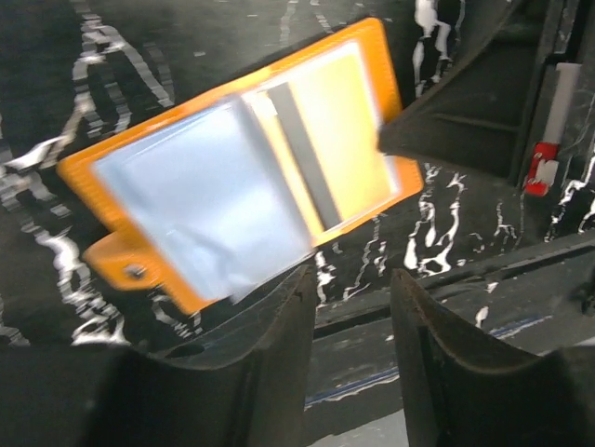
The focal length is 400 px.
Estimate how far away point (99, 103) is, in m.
0.170
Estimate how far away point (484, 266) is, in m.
0.323
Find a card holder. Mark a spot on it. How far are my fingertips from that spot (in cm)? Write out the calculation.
Where the fingertips would meet: pixel (350, 275), depth ≈ 14.9 cm
Card holder: pixel (244, 177), depth ≈ 19.8 cm
Forward = object depth - fingertip depth = 19.8 - 14.9 = 4.9 cm
Right of the fingertips ≈ -5.3 cm
Down from the fingertips ≈ -4.2 cm
Straight-line distance = sqrt(forward^2 + right^2 + down^2) = sqrt(4.9^2 + (-5.3)^2 + (-4.2)^2) = 8.4 cm
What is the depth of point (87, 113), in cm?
17.0
